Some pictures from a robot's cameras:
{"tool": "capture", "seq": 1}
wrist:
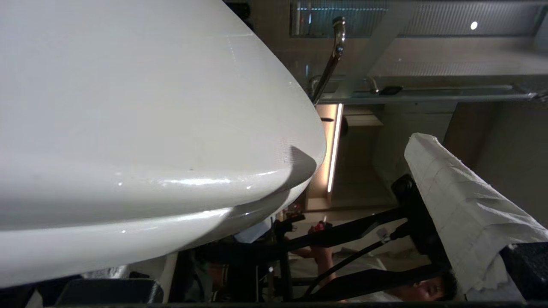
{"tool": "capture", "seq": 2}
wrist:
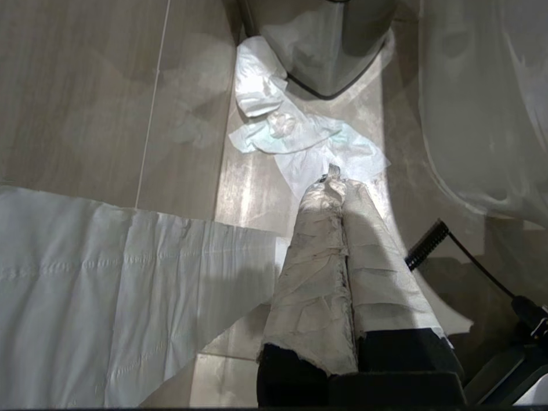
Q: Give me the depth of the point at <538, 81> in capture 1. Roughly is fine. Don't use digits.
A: One hundred nineteen centimetres
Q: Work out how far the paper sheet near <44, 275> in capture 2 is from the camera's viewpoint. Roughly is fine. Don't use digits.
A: Thirteen centimetres
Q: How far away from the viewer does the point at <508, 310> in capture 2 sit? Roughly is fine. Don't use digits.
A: Sixty-one centimetres
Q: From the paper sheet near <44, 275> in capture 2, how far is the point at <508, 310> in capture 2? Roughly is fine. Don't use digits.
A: Seventy centimetres
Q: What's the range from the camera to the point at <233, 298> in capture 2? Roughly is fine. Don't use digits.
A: Thirty-nine centimetres
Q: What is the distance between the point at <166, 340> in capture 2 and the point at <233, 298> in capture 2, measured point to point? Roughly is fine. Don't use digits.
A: Seventeen centimetres
